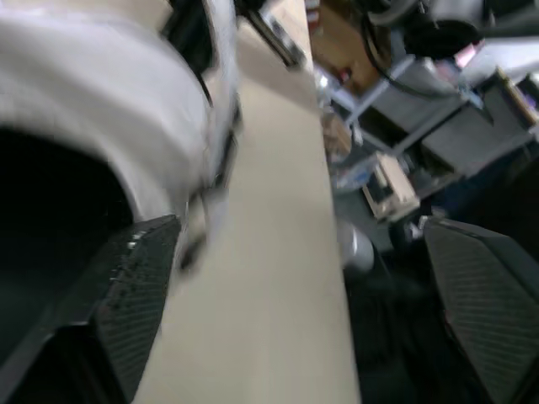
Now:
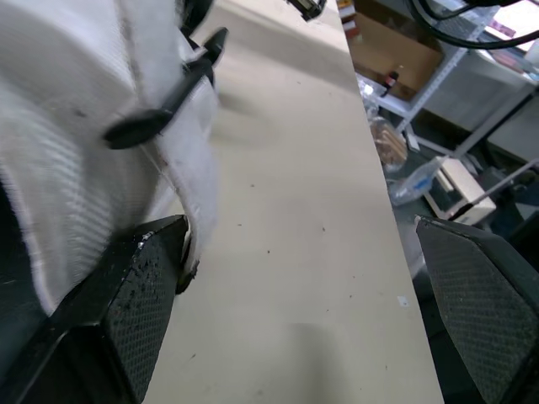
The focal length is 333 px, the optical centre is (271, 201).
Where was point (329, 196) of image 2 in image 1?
[289, 206]
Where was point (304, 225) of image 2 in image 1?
[270, 229]
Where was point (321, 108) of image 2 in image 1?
[287, 129]
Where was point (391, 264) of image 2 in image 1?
[328, 260]
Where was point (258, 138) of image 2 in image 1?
[239, 155]
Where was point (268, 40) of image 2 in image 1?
[247, 60]
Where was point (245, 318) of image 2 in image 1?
[231, 295]
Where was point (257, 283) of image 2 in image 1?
[238, 271]
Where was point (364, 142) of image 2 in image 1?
[317, 161]
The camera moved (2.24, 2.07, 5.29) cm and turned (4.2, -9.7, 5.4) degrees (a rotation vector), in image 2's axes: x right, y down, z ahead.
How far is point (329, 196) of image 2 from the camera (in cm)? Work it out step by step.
Match in image 1: (289, 206)
Lens distortion: small
With the camera's turn undone = (289, 206) rotated by (-4.2, 9.7, -5.4) degrees = (348, 226)
Disparity in y = 226 - 196 = 30 px
Pixels from centre = 226 - 201 = 25 px
Depth = (focal length * move down - pixels from centre * move ahead) / disparity = (333 * 2.07 - 25 * 5.29) / 30 = (689.31 - 132.25) / 30 = 557.06 / 30 = 18.6 cm
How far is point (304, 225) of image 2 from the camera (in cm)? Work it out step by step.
Match in image 1: (270, 229)
Lens distortion: small
With the camera's turn undone = (270, 229) rotated by (-4.2, 9.7, -5.4) degrees = (331, 252)
Disparity in x = 331 - 304 = 27 px
Pixels from centre = 331 - 271 = 60 px
Depth = (focal length * move right - pixels from centre * move ahead) / disparity = (333 * 2.24 - 60 * 5.29) / 27 = (745.92 - 317.4) / 27 = 428.52 / 27 = 15.9 cm
